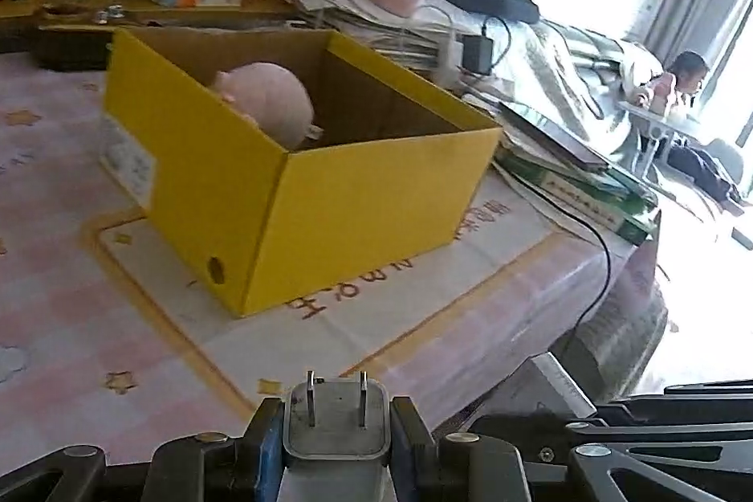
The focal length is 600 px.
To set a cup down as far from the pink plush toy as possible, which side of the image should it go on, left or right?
Right.
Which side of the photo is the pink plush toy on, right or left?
Left.
